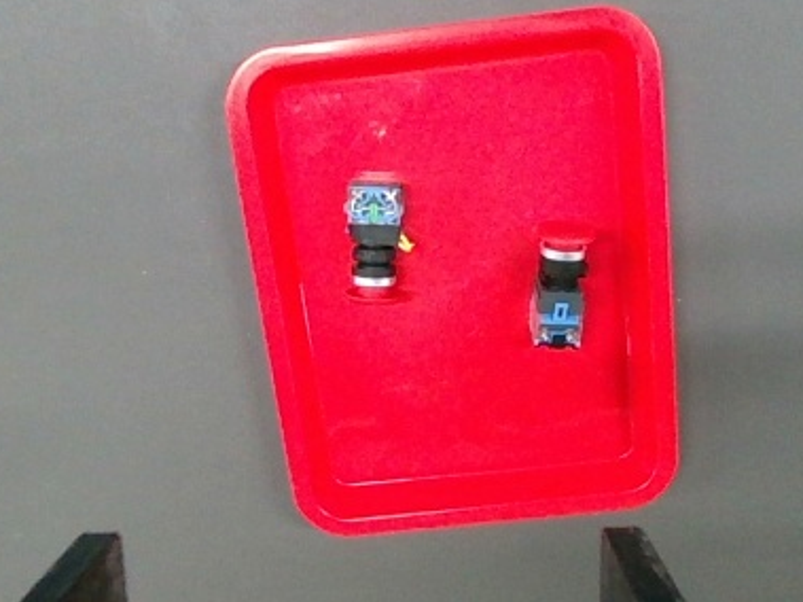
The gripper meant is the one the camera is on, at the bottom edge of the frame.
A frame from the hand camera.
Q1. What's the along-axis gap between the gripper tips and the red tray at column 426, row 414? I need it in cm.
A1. I'd say 41.2 cm.

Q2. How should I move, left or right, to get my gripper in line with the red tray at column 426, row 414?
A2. Right, no doubt.

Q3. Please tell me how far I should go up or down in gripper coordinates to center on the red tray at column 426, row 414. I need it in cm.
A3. It's 7.3 cm down.

